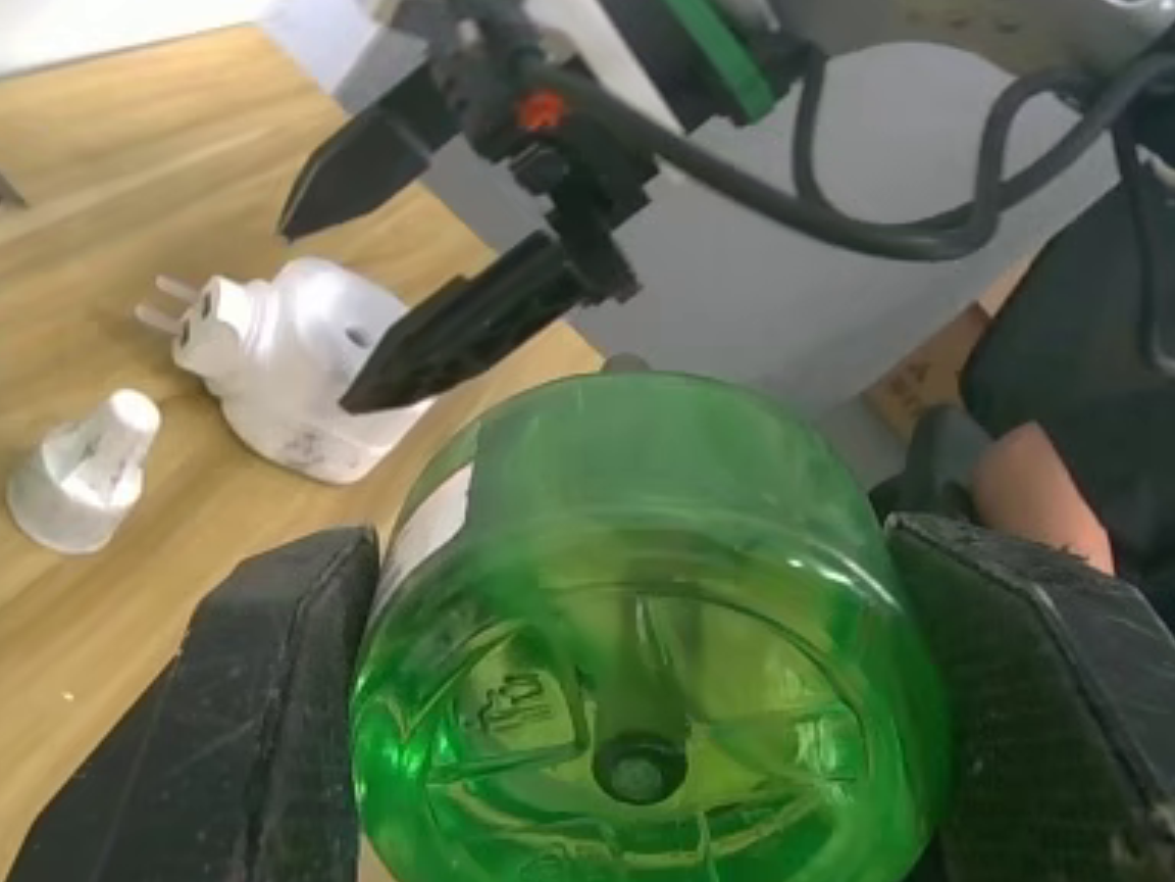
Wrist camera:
Along its longest axis, the white cap seen at <90, 470> measures 4.2 cm.
The span of the white cap seen at <90, 470> from edge to edge is 2.5 cm.
